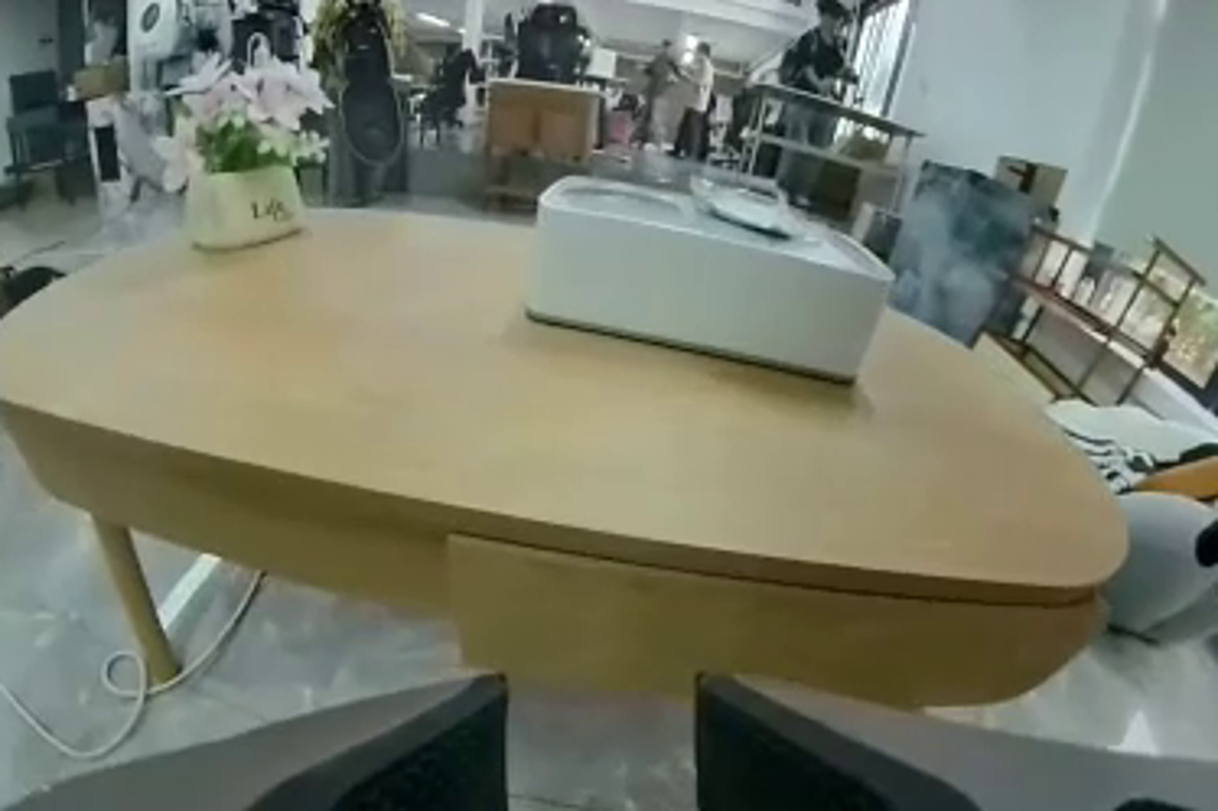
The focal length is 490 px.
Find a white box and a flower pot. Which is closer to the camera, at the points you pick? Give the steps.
White box: at (708, 268), depth ≈ 32.1 cm
Flower pot: at (245, 197), depth ≈ 41.3 cm
Compare the depths: 32.1 < 41.3
Closer to the camera: white box
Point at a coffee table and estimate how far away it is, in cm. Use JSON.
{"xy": [499, 389], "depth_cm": 27.5}
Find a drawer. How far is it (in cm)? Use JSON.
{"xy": [649, 610], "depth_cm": 21.3}
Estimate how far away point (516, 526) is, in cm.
19.9
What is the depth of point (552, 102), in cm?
254.3
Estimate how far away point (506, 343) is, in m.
0.325
